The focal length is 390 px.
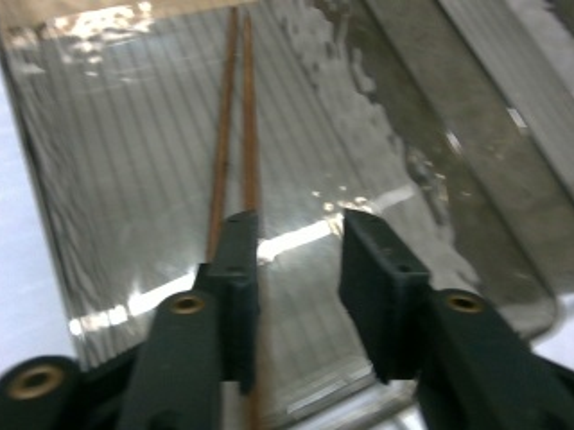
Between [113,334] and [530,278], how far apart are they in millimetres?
174

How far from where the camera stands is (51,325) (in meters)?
0.174

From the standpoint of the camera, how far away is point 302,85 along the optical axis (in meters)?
0.247

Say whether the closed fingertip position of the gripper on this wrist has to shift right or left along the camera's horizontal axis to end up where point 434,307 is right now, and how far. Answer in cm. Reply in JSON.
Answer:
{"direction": "right", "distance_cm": 2.2}

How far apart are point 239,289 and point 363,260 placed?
3.0cm

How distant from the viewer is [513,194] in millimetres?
182

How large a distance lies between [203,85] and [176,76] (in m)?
0.017

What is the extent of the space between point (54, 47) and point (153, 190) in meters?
0.110

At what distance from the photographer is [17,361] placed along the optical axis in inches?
6.54

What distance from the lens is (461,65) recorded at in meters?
0.185

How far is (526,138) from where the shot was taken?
16.7 centimetres

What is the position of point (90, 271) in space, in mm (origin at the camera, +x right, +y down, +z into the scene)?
(-80, 23, 153)

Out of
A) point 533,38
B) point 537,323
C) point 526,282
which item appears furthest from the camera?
point 533,38

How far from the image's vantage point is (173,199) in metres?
0.204

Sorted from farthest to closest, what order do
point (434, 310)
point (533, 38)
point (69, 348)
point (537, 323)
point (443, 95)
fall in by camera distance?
point (533, 38) → point (537, 323) → point (443, 95) → point (69, 348) → point (434, 310)

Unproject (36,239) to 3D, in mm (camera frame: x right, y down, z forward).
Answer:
(-123, 12, 185)

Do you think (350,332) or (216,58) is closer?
(350,332)

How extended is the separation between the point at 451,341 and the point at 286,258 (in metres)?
0.147

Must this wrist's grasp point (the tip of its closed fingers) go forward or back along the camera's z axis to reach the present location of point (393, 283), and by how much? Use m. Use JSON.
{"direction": "back", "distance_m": 0.040}

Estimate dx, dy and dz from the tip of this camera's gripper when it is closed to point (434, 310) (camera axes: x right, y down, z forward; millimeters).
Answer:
(21, 9, -46)

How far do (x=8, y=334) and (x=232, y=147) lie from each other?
14.3 centimetres

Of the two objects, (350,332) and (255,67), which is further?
(255,67)

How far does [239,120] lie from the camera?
229mm

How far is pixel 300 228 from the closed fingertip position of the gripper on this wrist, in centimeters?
10.0

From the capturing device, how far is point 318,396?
0.185 metres

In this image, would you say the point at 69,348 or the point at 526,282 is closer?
the point at 526,282

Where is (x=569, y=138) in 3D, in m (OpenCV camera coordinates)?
(0.194, -0.052, 0.275)
